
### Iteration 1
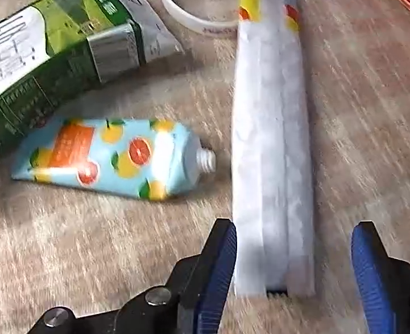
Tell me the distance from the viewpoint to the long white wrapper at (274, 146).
0.156 metres
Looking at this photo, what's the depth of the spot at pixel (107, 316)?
0.084 metres
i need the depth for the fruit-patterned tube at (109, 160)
0.161 metres

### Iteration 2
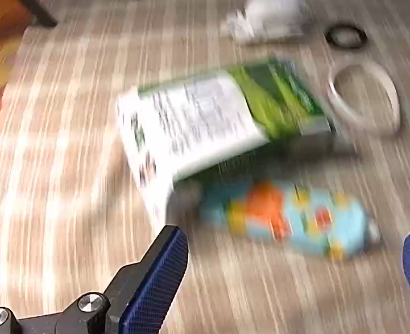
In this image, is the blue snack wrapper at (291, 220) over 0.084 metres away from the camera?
Yes
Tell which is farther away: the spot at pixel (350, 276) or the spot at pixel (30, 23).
The spot at pixel (30, 23)
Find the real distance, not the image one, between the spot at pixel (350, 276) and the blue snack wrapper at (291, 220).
0.051 metres
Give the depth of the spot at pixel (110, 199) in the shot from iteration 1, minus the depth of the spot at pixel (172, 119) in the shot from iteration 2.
-0.045 metres
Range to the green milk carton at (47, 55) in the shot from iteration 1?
0.150 metres
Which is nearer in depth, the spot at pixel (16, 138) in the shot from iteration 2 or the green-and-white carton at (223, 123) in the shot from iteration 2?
The green-and-white carton at (223, 123) in the shot from iteration 2
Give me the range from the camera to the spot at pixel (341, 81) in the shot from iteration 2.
0.262 metres
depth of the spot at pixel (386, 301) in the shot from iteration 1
0.072 metres
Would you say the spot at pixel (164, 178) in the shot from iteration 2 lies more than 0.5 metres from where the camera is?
No
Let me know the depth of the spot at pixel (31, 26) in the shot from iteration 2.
0.299 metres
